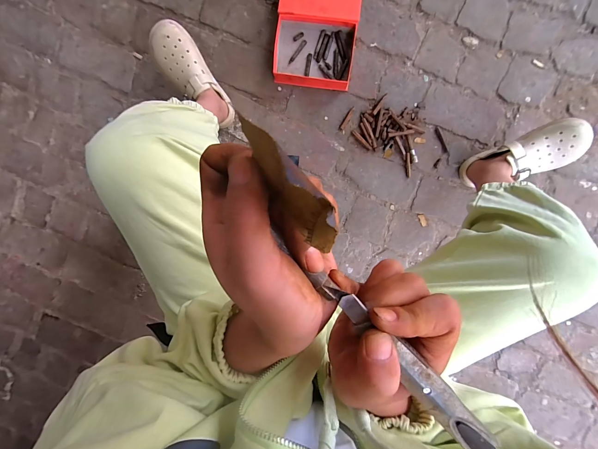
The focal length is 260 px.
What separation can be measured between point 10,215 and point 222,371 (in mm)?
1088

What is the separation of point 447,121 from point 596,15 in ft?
1.479

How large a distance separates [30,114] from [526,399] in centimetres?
176.8

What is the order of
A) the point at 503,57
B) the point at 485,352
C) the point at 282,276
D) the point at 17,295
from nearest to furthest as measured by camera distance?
1. the point at 282,276
2. the point at 485,352
3. the point at 503,57
4. the point at 17,295

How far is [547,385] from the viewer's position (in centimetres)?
81.1

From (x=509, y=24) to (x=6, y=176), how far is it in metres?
1.539

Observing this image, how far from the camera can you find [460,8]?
705 mm

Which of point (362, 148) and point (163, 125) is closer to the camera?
point (163, 125)

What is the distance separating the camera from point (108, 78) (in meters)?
0.769

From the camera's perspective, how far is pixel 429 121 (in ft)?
2.416

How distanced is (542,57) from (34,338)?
1756 millimetres

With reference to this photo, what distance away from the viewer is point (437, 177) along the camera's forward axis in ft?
2.459

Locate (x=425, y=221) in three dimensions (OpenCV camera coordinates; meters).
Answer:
(0.373, -0.010, 0.769)

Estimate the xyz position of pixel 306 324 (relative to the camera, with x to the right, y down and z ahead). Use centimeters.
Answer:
(0.4, 5.3, 13.9)

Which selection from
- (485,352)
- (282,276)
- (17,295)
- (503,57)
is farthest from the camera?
(17,295)

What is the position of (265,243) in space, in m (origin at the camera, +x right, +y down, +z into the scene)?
(-0.016, 0.009, 0.125)

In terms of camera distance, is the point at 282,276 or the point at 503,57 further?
the point at 503,57

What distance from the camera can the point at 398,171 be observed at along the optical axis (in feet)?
2.496

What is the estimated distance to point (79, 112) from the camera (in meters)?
0.796

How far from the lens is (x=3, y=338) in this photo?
2.927 feet

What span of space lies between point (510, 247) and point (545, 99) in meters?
0.656

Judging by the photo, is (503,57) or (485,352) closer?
(485,352)

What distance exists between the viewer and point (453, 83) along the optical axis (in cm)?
72.5
